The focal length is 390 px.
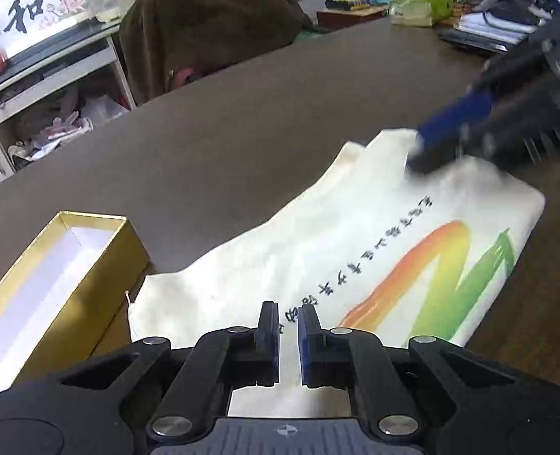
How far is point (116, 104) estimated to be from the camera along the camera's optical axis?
1.569 metres

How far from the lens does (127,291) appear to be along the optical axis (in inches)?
10.20

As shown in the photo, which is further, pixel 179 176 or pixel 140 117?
pixel 140 117

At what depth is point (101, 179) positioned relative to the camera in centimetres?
41.4

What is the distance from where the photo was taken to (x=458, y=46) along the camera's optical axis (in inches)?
20.36

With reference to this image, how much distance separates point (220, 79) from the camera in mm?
593

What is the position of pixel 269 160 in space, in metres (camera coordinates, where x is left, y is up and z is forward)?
(0.010, 0.063, 0.364)

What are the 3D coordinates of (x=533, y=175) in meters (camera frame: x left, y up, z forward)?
(-0.215, 0.043, 0.275)

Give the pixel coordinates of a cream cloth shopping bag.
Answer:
[335, 246]

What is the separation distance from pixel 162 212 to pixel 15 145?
150.4cm

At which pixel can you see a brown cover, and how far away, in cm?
(207, 19), 107.9 cm

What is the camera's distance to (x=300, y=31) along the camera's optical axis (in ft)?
4.094

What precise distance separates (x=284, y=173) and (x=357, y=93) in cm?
18.2

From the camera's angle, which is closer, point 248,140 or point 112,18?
point 248,140

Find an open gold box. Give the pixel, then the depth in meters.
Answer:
(42,287), 0.256 meters

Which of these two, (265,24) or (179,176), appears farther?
(265,24)

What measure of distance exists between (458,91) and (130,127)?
0.448 m

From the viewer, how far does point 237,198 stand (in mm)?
328

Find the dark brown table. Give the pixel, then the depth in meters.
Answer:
[232,143], 0.410 meters

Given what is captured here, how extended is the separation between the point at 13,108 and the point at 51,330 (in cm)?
151.2

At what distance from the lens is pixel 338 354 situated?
10.5cm
